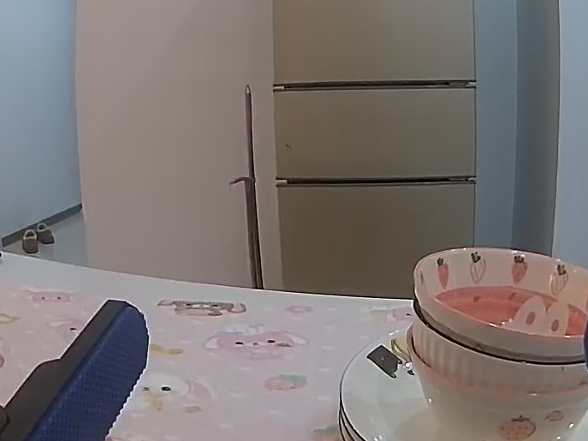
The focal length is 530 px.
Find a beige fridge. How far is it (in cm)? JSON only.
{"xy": [375, 71], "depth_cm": 132.8}
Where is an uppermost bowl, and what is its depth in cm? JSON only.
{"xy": [527, 306], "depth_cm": 32.2}
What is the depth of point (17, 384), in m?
0.328
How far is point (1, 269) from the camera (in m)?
0.577
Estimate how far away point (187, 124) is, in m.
1.851
